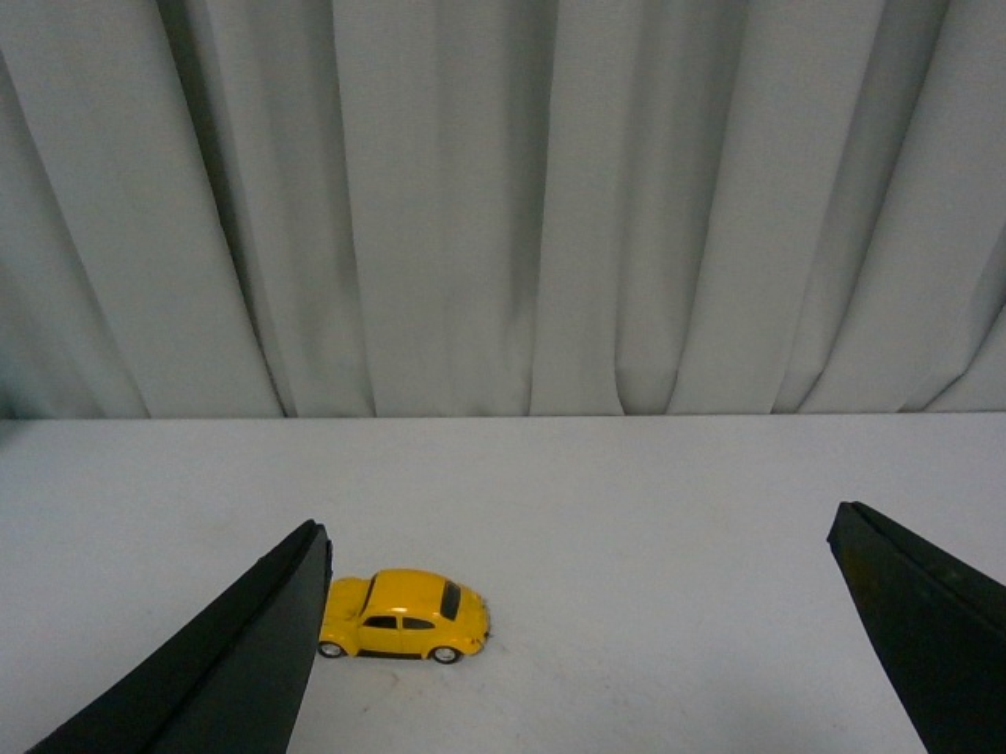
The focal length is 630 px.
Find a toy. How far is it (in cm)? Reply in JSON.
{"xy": [403, 613], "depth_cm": 35.3}
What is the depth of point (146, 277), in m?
0.497
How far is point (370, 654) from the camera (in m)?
0.373
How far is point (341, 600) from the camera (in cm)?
37.8
